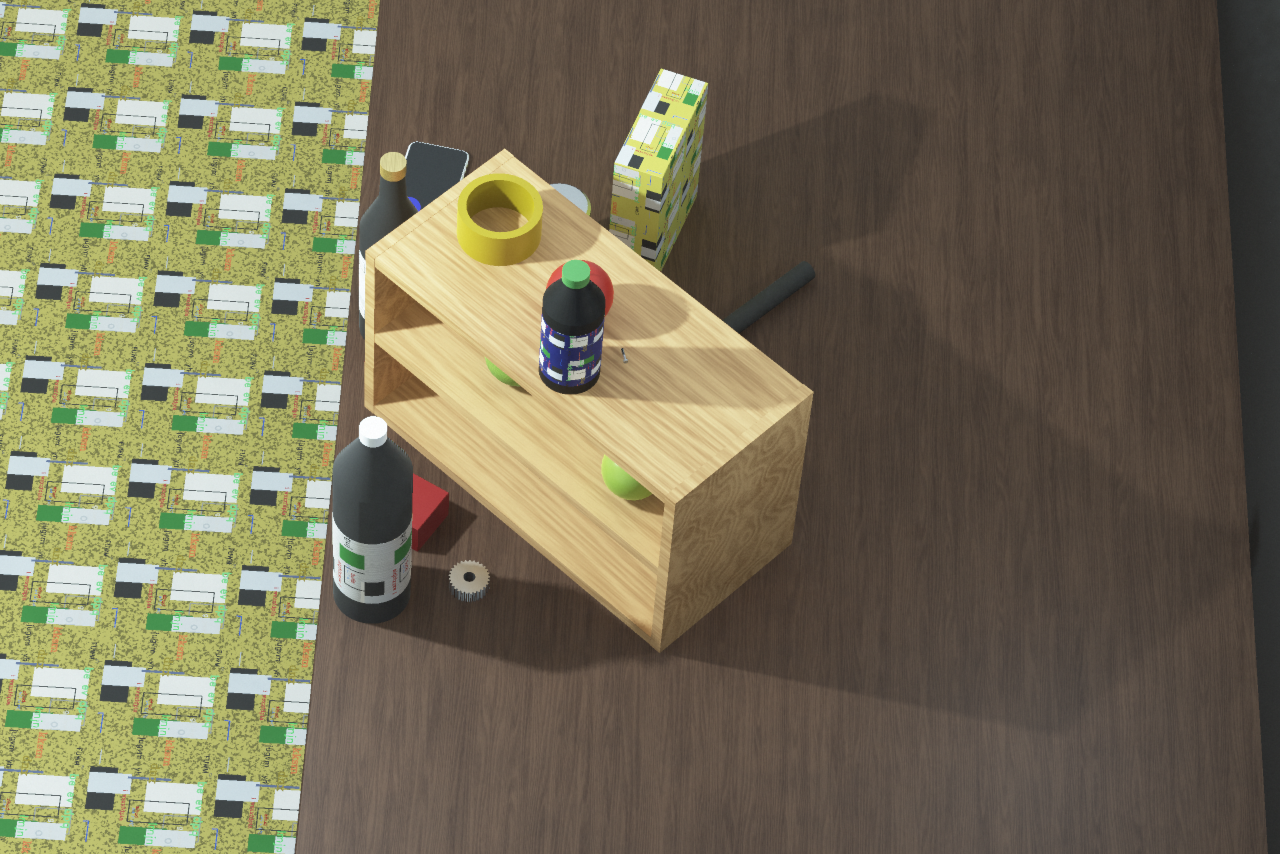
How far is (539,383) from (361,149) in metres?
1.788

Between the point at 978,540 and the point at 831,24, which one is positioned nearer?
the point at 978,540

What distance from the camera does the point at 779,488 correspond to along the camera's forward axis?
4778mm

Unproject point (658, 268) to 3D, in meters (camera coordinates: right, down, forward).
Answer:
(0.022, -0.190, 5.116)

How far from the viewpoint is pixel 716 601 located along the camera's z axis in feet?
15.892

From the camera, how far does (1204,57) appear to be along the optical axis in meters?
5.401

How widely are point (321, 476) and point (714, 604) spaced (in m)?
1.300

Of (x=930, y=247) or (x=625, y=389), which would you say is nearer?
(x=625, y=389)

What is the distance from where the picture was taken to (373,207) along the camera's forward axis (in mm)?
4889

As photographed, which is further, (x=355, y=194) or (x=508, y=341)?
(x=355, y=194)

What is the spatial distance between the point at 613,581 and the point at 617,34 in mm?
850

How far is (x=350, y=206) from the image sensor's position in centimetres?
632.2

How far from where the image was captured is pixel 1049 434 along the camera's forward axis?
502.6cm

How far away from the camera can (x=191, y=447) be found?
6.040 m

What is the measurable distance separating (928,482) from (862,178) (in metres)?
0.466

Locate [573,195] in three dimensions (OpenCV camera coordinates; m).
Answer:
(-0.079, -0.275, 5.063)

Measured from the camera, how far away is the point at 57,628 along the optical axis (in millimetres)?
5843

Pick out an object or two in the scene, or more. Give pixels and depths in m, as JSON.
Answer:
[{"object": "bottle", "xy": [572, 331], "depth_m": 4.571}]
